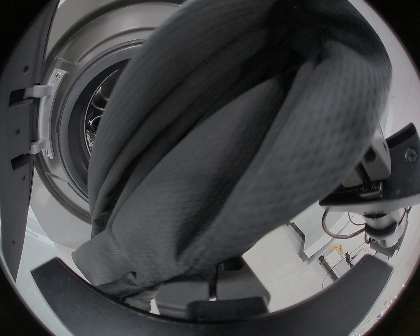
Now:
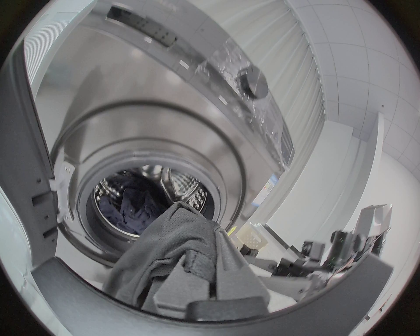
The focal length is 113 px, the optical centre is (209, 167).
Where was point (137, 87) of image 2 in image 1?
out of view
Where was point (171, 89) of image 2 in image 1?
out of view
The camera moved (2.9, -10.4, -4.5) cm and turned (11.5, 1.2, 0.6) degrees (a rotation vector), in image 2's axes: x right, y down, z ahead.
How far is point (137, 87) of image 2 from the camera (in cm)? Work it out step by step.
In image 1: out of view, so can't triangulate
Estimated depth ≈ 10.5 cm
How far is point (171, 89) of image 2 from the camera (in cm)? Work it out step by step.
In image 1: out of view, so can't triangulate
Estimated depth ≈ 12.2 cm
